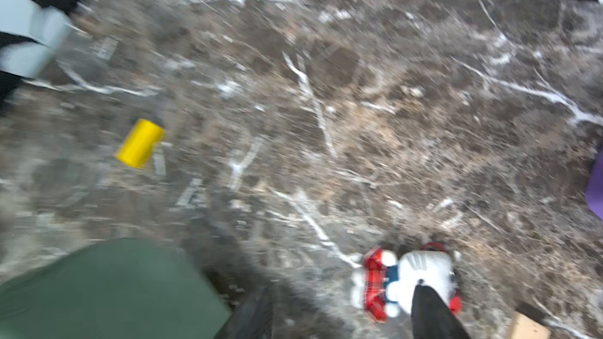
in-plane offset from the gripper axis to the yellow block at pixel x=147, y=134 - 27cm to the left, then 9cm down
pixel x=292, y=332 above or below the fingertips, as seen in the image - below
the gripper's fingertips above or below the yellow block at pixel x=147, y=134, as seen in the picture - below
